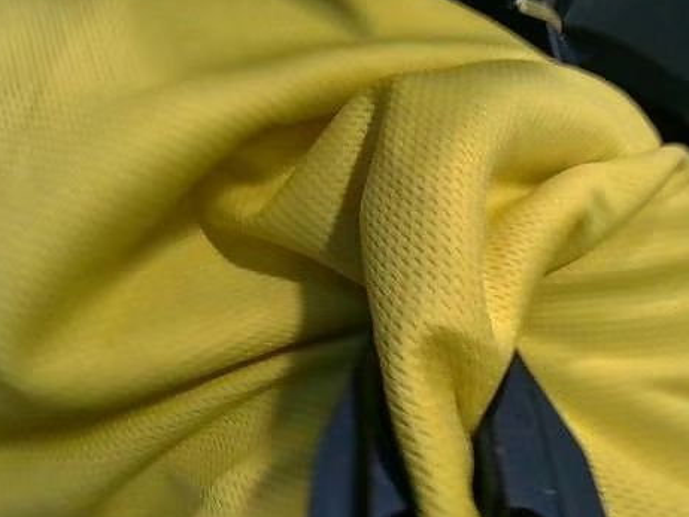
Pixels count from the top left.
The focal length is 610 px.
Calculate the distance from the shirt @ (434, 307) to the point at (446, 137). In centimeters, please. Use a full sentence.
The distance of the shirt @ (434, 307) from the point at (446, 137) is about 2.2 centimeters.

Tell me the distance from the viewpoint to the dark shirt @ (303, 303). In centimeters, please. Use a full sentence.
This photo doesn't show any dark shirt.

